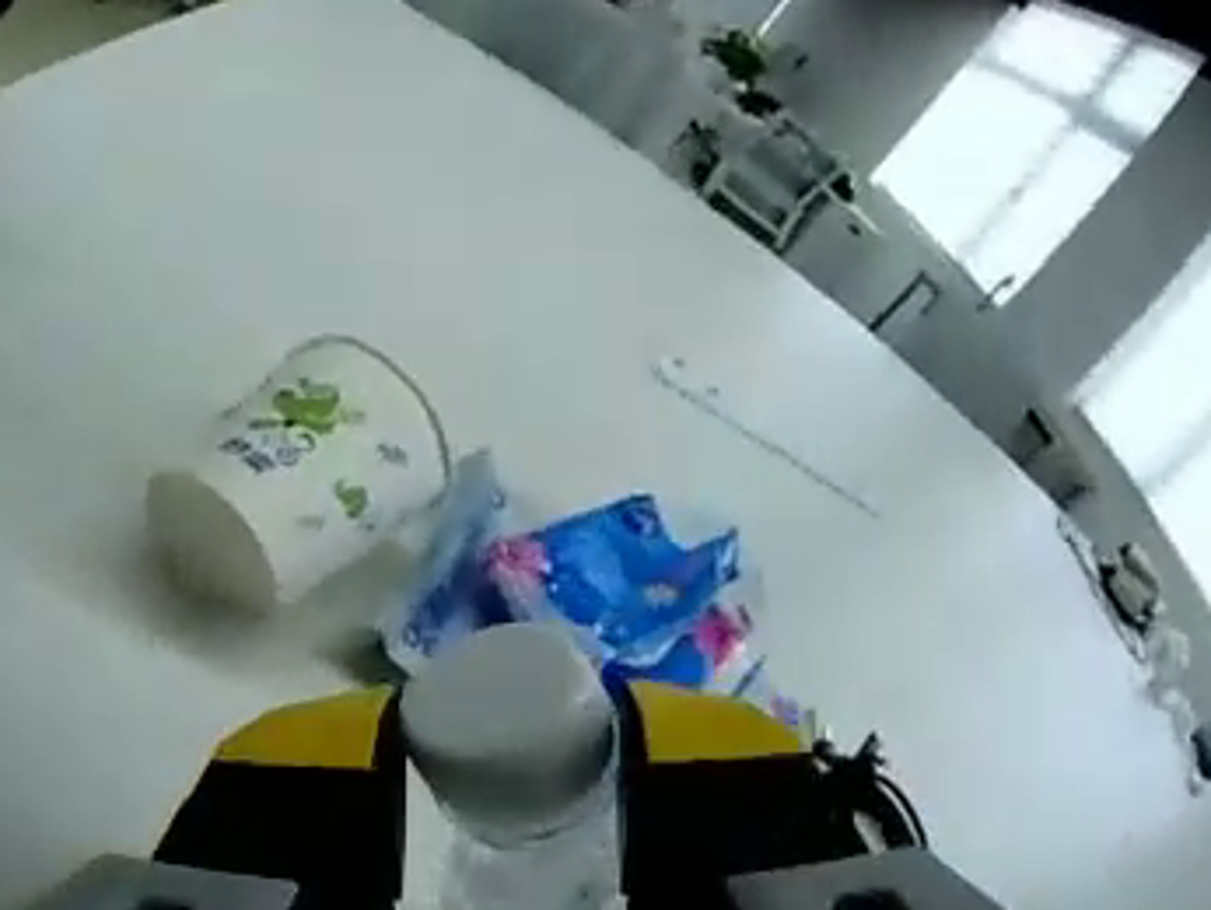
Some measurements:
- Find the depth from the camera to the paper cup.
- 7.6 inches
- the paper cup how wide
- 2.2 inches
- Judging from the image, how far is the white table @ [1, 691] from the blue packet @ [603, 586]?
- 8.5 inches
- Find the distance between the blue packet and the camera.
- 11.0 inches
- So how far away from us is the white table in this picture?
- 5.8 inches
